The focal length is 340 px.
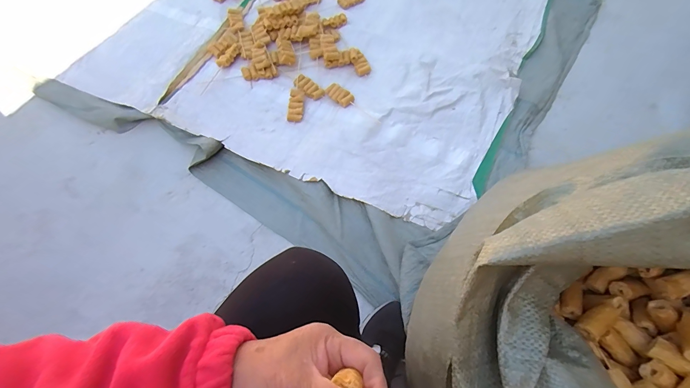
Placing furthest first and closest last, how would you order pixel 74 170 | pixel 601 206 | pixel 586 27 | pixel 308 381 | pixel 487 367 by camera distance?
pixel 586 27, pixel 74 170, pixel 487 367, pixel 601 206, pixel 308 381

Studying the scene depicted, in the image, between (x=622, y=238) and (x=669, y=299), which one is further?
(x=669, y=299)

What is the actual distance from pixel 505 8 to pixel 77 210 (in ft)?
4.630

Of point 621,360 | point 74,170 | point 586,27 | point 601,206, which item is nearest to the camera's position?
point 601,206

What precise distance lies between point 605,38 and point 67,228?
1.656m

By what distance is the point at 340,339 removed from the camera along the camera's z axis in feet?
0.807

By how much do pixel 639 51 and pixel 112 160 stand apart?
5.334 feet

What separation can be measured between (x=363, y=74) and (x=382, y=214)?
441 millimetres

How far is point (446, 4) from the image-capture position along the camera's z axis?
1145 mm

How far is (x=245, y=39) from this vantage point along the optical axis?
1.050m

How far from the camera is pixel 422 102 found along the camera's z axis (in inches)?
36.94

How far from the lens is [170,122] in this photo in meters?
0.900

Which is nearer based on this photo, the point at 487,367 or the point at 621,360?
the point at 487,367

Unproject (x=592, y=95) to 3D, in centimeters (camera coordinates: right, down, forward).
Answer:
(73.4, -29.2, 100.5)

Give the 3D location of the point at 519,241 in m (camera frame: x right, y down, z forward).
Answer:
(0.130, 0.035, 0.251)

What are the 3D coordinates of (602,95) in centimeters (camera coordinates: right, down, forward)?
(76.8, -29.5, 101.0)

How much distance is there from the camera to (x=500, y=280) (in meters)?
0.294

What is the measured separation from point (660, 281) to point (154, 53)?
1309 mm

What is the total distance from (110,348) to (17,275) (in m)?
0.813

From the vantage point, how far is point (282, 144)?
2.931ft

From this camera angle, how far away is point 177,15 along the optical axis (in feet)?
3.702

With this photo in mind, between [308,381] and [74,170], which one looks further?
[74,170]

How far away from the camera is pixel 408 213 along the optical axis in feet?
2.682
